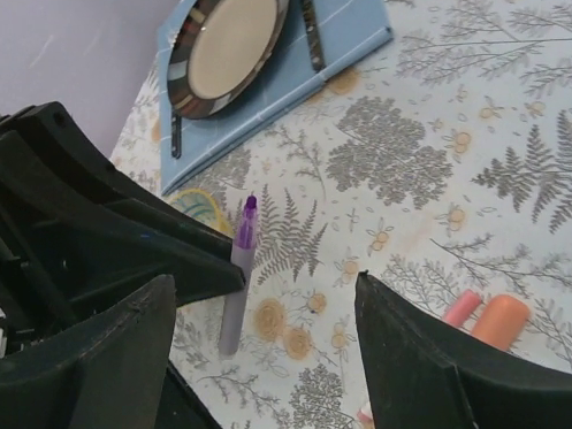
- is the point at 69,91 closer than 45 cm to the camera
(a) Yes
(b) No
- b
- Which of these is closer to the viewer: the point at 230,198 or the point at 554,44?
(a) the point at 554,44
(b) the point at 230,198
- a
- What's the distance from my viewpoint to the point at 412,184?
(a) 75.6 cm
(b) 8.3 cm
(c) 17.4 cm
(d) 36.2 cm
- d
